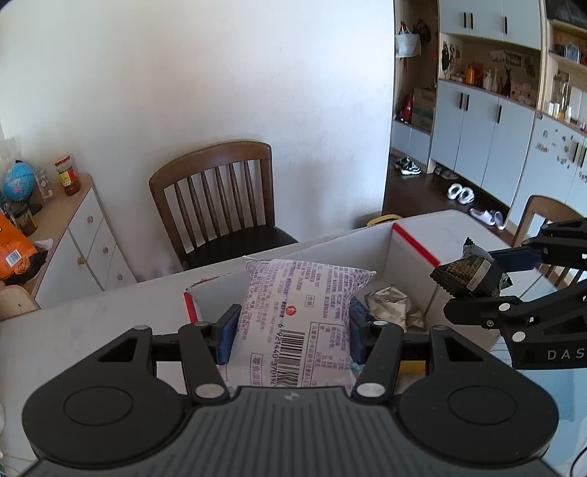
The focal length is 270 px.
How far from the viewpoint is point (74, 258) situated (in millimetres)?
598

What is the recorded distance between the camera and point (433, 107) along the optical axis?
2.072 meters

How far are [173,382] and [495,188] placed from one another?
7.843 feet

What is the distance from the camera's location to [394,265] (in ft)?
1.236

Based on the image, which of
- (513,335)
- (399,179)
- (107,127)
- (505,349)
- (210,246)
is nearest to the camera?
(513,335)

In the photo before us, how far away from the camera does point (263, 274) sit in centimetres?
13.5

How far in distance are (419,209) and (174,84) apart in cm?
191.6

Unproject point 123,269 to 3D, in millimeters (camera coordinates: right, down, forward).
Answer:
(-691, 103, 985)

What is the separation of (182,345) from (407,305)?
0.292 meters

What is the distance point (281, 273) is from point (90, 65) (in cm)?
100.6

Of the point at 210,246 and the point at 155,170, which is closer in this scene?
the point at 155,170

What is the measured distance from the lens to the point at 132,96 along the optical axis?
71.8 cm

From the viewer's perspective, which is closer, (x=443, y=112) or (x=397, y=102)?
(x=443, y=112)

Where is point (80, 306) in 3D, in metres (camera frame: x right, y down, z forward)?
(-0.385, 0.115, 0.387)

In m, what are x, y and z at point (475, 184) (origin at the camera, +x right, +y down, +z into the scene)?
(1.584, -0.518, 1.925)

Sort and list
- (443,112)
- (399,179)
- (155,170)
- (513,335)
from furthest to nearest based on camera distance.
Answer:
(399,179) > (443,112) > (155,170) > (513,335)

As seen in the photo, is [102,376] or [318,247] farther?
[318,247]

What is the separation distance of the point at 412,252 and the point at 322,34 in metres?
0.926

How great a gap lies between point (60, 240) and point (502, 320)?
2.749 ft

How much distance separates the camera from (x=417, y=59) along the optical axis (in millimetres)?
2167

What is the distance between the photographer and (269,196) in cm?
106.3

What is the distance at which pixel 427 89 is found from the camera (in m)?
2.054

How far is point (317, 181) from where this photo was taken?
1189 millimetres
